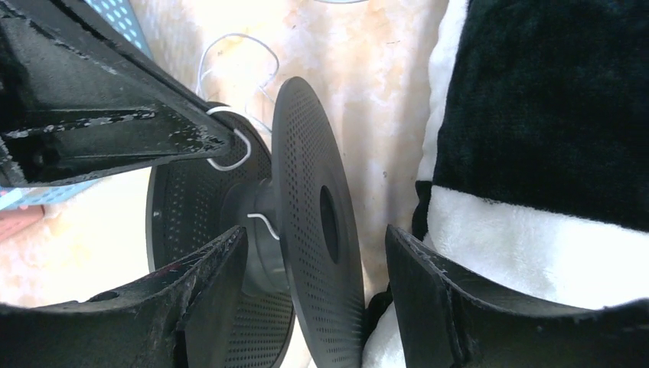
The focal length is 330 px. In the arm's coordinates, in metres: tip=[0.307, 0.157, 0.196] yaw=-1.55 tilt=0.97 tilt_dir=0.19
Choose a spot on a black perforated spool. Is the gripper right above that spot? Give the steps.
Black perforated spool: pixel (318, 238)
Spot straight below the gripper: (358, 223)
Offset right in the picture: about -0.005 m
Offset up in the picture: about -0.005 m
Picture right, in the arm's axes = (cos(yaw), sin(yaw)) = (cos(-1.55), sin(-1.55)) = (0.021, -1.000)
Picture up, in the arm's axes = (-sin(yaw), cos(yaw)) = (1.000, 0.021)
Move = offset right * picture right + offset up * picture up = -0.005 * (0.021, -1.000) + (-0.005) * (1.000, 0.021) = (-0.005, 0.005) m
Target = tip + move = (0.307, 0.157) + (-0.005, 0.005) = (0.302, 0.162) m
Length of the move = sqrt((-0.005)^2 + 0.005^2) = 0.007 m
Lined up (within 0.02 m)? 0.007 < 0.02, so yes
